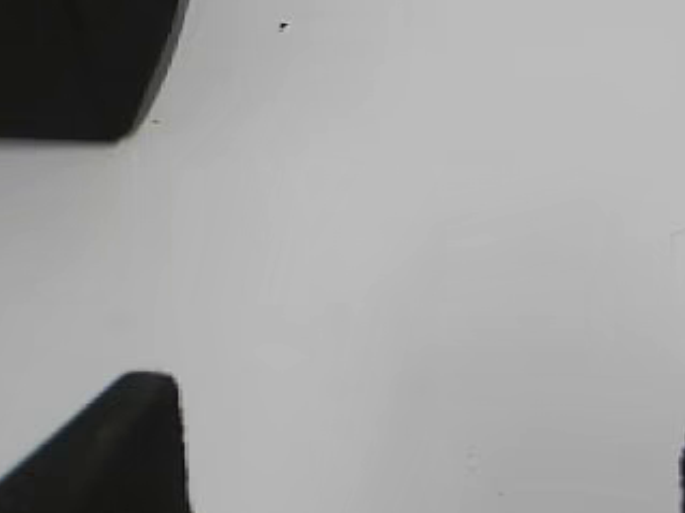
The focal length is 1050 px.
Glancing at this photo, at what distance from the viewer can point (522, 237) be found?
393 millimetres

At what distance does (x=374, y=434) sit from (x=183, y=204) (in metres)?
0.121

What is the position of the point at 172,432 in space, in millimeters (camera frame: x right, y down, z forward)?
(-18, 19, 117)

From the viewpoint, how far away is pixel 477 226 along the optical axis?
1.304ft

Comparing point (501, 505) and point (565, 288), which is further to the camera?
point (565, 288)

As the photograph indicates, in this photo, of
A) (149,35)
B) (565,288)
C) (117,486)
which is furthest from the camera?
(149,35)

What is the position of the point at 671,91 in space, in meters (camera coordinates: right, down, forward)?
(0.137, -0.069, 0.427)

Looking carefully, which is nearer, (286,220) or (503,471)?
(503,471)

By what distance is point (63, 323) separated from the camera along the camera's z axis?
1.271 ft

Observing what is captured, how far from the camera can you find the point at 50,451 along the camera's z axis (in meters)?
0.101

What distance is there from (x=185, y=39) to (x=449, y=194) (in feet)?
0.456

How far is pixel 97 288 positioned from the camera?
394 millimetres

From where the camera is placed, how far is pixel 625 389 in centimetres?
35.7

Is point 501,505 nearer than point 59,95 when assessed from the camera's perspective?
Yes

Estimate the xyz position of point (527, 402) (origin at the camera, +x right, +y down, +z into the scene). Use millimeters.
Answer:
(63, 50, 357)

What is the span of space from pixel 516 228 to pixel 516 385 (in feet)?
0.216

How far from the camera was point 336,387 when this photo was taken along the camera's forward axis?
36.6 cm

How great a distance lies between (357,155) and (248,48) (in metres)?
0.075

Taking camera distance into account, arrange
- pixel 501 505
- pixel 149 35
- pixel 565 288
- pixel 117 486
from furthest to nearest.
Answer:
1. pixel 149 35
2. pixel 565 288
3. pixel 501 505
4. pixel 117 486

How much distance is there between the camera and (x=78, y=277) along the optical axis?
0.398 metres

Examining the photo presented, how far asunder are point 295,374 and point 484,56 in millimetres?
165

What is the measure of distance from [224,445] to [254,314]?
0.163 ft

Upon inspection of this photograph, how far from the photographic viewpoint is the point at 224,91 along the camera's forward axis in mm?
442
